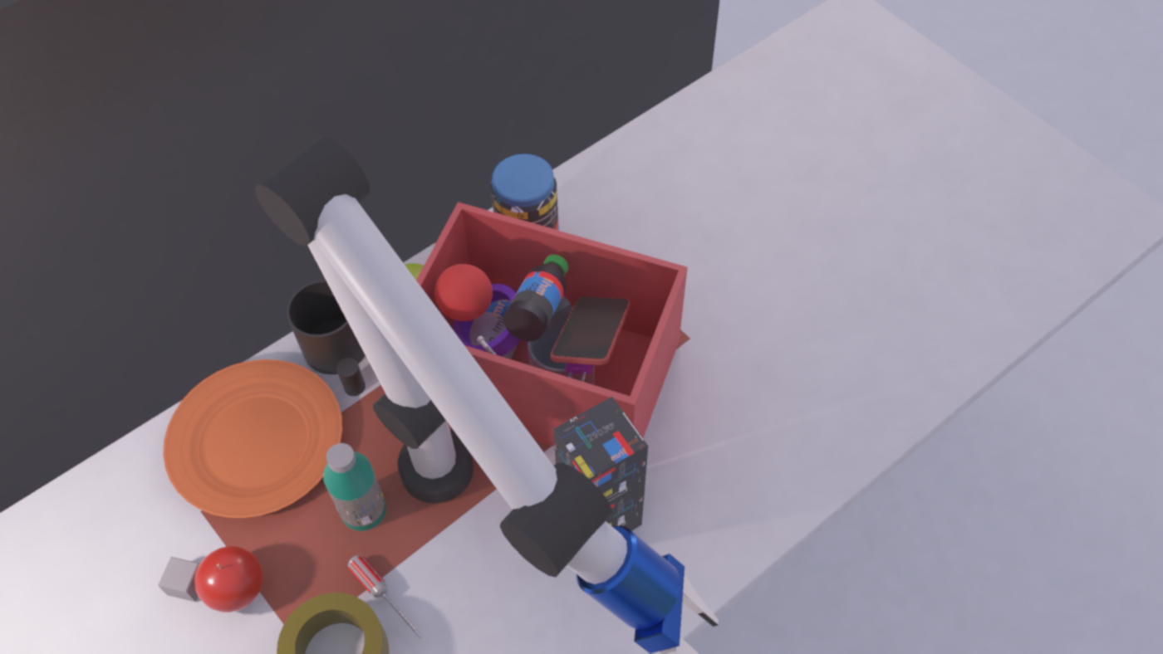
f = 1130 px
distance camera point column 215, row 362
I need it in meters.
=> approx. 1.94 m
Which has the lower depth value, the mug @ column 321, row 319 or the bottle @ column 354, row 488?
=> the bottle
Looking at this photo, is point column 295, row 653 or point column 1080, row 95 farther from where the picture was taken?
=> point column 1080, row 95
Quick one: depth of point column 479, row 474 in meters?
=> approx. 1.39 m
